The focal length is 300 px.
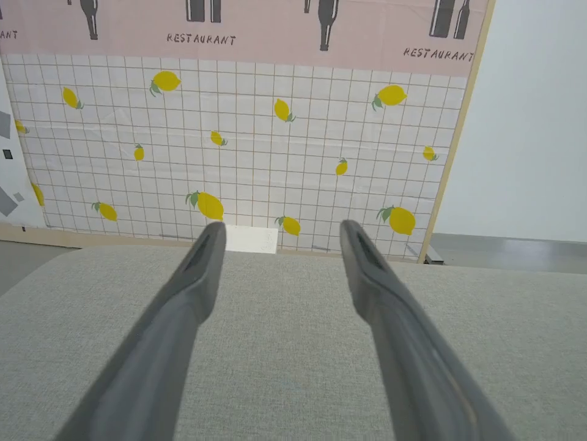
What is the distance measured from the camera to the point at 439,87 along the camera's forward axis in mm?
786

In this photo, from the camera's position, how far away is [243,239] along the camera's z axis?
895 millimetres

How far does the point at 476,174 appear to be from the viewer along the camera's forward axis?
3.525 ft

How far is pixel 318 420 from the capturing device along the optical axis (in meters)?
0.227

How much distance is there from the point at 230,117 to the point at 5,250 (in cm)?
96.1

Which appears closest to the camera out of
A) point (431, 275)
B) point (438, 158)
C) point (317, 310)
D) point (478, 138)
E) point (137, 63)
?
point (317, 310)

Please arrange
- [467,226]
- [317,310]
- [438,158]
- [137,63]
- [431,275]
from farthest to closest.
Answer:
[467,226]
[438,158]
[137,63]
[431,275]
[317,310]

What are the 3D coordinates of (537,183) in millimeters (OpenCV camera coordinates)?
(855, -131, 1090)

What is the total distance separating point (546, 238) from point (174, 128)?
1392 millimetres

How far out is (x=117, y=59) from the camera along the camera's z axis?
741 mm

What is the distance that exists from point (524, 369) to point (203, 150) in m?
0.817

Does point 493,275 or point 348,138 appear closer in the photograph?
point 493,275

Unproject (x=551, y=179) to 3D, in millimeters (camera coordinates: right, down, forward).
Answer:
(902, -143, 1085)

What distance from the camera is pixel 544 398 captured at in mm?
254

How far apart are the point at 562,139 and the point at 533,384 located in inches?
43.52

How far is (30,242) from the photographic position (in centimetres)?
100.7

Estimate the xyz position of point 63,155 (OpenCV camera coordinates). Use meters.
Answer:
(-0.712, -0.200, 0.858)

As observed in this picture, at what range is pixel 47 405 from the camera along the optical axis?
215 mm

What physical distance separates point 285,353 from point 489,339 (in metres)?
0.207

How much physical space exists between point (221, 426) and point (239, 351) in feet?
0.223

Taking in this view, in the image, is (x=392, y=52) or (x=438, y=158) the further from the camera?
(x=438, y=158)

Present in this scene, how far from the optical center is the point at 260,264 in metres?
0.421
